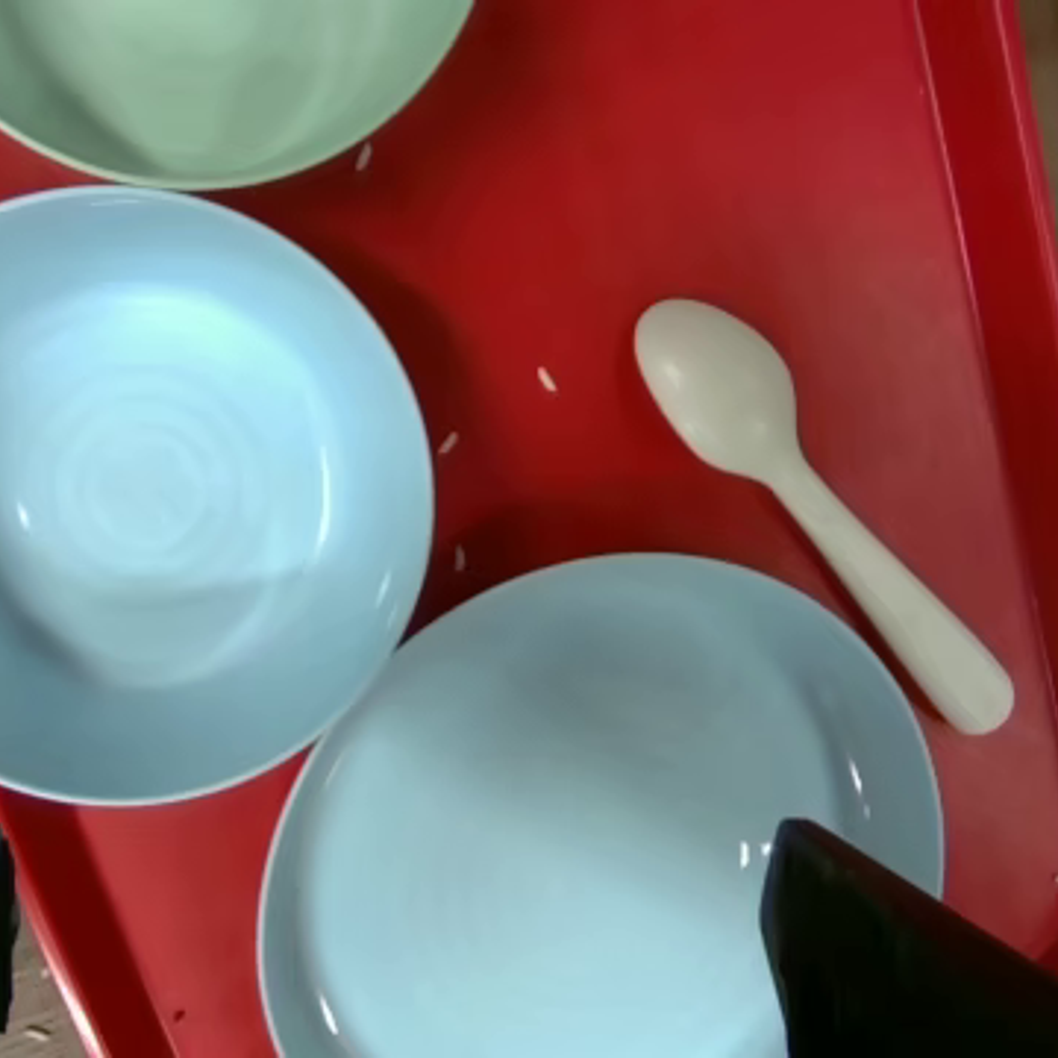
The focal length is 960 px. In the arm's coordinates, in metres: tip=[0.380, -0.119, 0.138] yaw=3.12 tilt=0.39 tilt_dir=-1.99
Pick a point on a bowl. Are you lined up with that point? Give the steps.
Bowl: at (113, 451)
Where the gripper would land: (308, 623)
Offset right in the image ≈ -0.045 m
Offset up in the image ≈ 0.039 m
Image right, in the arm's axes = (cos(yaw), sin(yaw)) = (cos(3.12), sin(3.12)) = (-1.000, 0.022)
Image up, in the arm's axes = (-sin(yaw), cos(yaw)) = (-0.022, -1.000)
Move = offset right * image right + offset up * image up = -0.045 * (-1.000, 0.022) + 0.039 * (-0.022, -1.000) = (0.044, -0.040) m
Goal = tip + move = (0.380, -0.119) + (0.044, -0.040) = (0.424, -0.159) m
Distance to move = sqrt(0.044^2 + (-0.040)^2) = 0.059 m
Lined up (within 0.02 m)? 0.059 >= 0.02, so no
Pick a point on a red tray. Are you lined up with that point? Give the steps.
Red tray: at (753, 157)
Where the gripper would land: (308, 623)
Offset right in the image ≈ 0.116 m
Offset up in the image ≈ 0.116 m
Image right, in the arm's axes = (cos(yaw), sin(yaw)) = (cos(3.12), sin(3.12)) = (-1.000, 0.022)
Image up, in the arm's axes = (-sin(yaw), cos(yaw)) = (-0.022, -1.000)
Move = offset right * image right + offset up * image up = 0.116 * (-1.000, 0.022) + 0.116 * (-0.022, -1.000) = (-0.119, -0.113) m
Goal = tip + move = (0.380, -0.119) + (-0.119, -0.113) = (0.261, -0.232) m
Distance to move = sqrt((-0.119)^2 + (-0.113)^2) = 0.164 m
Lined up (within 0.02 m)? 0.164 >= 0.02, so no
